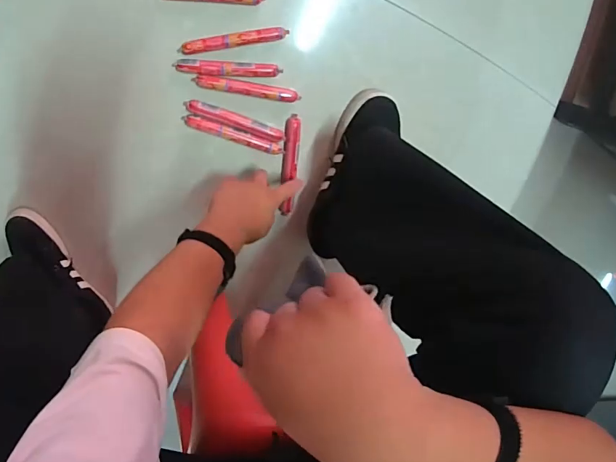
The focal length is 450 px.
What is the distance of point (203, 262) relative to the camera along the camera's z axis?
0.477 m

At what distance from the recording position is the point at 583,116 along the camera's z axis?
817 mm

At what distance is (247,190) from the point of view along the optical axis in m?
0.630

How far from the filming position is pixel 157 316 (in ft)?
1.288

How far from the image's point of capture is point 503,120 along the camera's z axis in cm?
81.8

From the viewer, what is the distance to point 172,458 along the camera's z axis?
1.938 ft

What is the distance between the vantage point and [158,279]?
433 mm

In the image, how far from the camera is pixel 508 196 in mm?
941

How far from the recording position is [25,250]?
0.672 m

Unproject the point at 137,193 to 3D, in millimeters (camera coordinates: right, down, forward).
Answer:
(-290, -61, 722)
